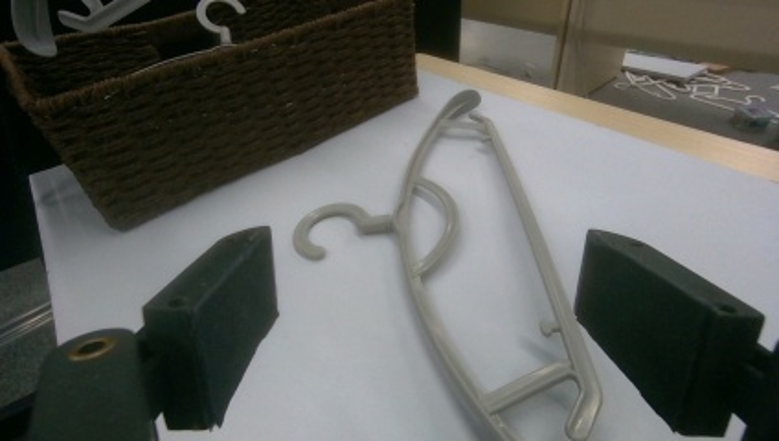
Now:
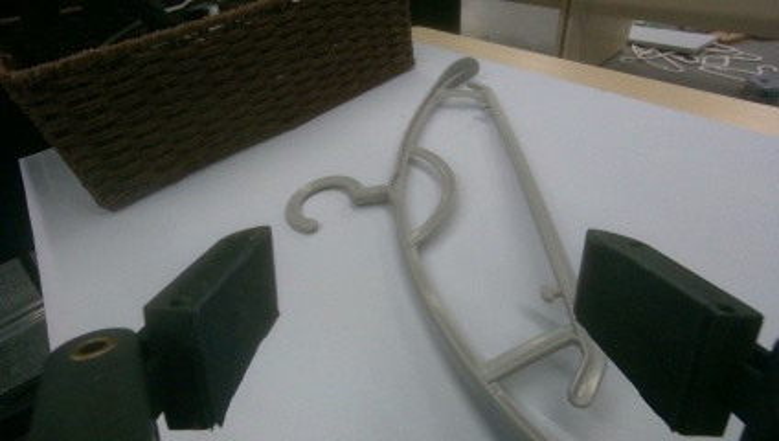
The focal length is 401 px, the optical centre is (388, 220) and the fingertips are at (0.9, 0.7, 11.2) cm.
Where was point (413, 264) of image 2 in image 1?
[417, 295]
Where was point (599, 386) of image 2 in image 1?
[596, 421]
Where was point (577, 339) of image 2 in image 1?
[574, 374]
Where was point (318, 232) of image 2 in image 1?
[325, 259]
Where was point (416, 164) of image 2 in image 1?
[419, 194]
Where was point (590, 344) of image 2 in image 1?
[587, 375]
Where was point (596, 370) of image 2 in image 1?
[592, 404]
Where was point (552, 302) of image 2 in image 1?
[550, 336]
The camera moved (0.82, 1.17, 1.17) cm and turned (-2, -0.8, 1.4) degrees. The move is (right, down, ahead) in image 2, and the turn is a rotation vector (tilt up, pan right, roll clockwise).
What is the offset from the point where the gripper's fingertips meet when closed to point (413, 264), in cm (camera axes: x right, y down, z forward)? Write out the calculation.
Match in image 1: (417, 295)
Lens distortion: small
Without the rotation = (417, 295) rotated by (2, 0.8, -1.4) degrees = (424, 280)
Disparity in y = 280 - 264 = 16 px
Pixels from centre = 280 - 220 = 60 px
Depth = (focal length * move down - pixels from centre * move ahead) / disparity = (401 * 1.17 - 60 * 1.17) / 16 = (469.17 - 70.2) / 16 = 398.97 / 16 = 24.9 cm
Right of the camera = (x - centre x) * depth / focal length = (413 - 388) * 24.9 / 401 = 1.6 cm
Down from the camera = (y - centre y) * depth / focal length = (264 - 220) * 24.9 / 401 = 2.7 cm
From the fingertips = (right, down, depth) - fingertips = (1.6, 2.7, 24.9) - (0.9, 0.7, 11.2) = (0.7, 2.0, 13.7) cm
Would closing now pinch that exact spot? no
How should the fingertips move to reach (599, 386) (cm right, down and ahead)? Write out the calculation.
Match in image 1: (596, 421)
Lens distortion: small
Without the rotation = (596, 421) rotated by (2, 0.8, -1.4) degrees = (604, 400)
Disparity in y = 400 - 386 = 14 px
Pixels from centre = 400 - 220 = 180 px
Depth = (focal length * move down - pixels from centre * move ahead) / disparity = (401 * 1.17 - 180 * 1.17) / 14 = (469.17 - 210.6) / 14 = 258.57 / 14 = 18.5 cm
Right of the camera = (x - centre x) * depth / focal length = (599 - 388) * 18.5 / 401 = 9.7 cm
Down from the camera = (y - centre y) * depth / focal length = (386 - 220) * 18.5 / 401 = 7.7 cm
From the fingertips = (right, down, depth) - fingertips = (9.7, 7.7, 18.5) - (0.9, 0.7, 11.2) = (8.8, 7.0, 7.3) cm
Would closing now pinch that exact spot? no
